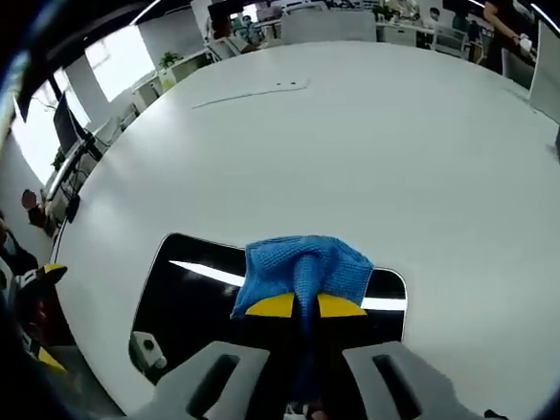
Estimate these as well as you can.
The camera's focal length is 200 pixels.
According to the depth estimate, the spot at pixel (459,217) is 0.129 m from the camera.
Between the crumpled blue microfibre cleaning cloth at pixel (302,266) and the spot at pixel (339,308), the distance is 0.032 m.
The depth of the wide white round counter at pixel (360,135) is 0.217 m.
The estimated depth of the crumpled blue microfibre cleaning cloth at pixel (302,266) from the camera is 0.110 m.
